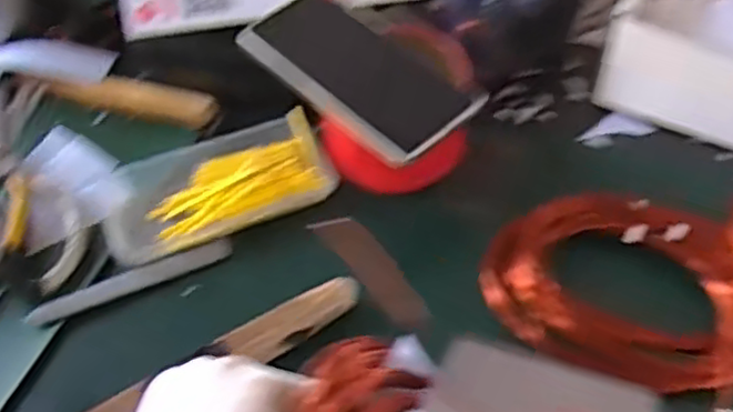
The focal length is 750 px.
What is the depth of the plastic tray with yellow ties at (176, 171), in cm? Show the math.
Opposite edges: (103, 232), (324, 154)
Real span ≈ 16.6 cm
Span in the image = √((324 - 103)² + (232 - 154)²) = 234 px
Distance = focal length · real span / span in the image = 750 · 16.6 / 234 = 53.2 cm
